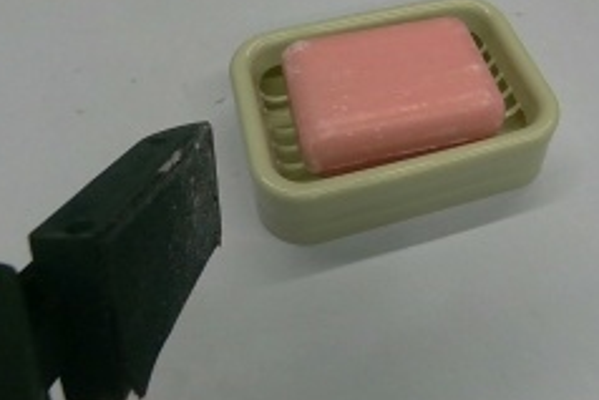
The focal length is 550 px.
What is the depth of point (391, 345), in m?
0.19
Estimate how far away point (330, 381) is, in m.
0.18
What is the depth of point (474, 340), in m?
0.19
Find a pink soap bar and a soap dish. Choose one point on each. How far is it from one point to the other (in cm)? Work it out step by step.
Pink soap bar: at (393, 91), depth: about 19.9 cm
Soap dish: at (315, 210), depth: about 19.4 cm
Difference in the image plane: about 5.0 cm
Depth difference = 19.9 - 19.4 = 0.5 cm
Distance = sqrt(difference in the image plane^2 + depth difference^2) = sqrt(5.0^2 + 0.5^2) = 5.0 cm
